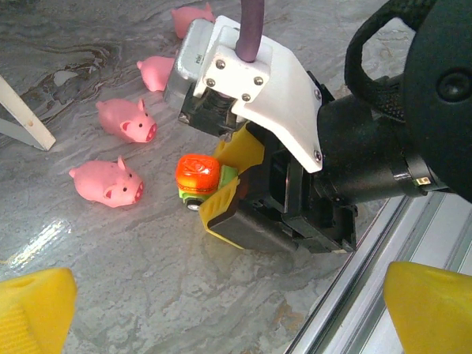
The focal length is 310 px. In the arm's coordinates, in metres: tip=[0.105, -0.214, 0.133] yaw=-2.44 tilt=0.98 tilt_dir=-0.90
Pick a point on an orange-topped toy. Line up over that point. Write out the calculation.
Orange-topped toy: at (197, 179)
Where the gripper would land: (218, 315)
Gap right in the picture: about -0.016 m
Gap up in the picture: about 0.079 m
Picture right, in the arm's axes = (cos(yaw), sin(yaw)) = (cos(-2.44), sin(-2.44)) = (-0.764, -0.645)
Picture up, in the arm's axes = (-sin(yaw), cos(yaw)) = (0.645, -0.764)
Move = gap right * picture right + gap up * picture up = -0.016 * (-0.764, -0.645) + 0.079 * (0.645, -0.764) = (0.063, -0.050) m
New position = tip + move = (0.105, -0.214) + (0.063, -0.050) = (0.168, -0.264) m
Length of the move = sqrt(0.063^2 + (-0.050)^2) = 0.080 m
Already lined up (within 0.02 m)? 0.080 >= 0.02, so no
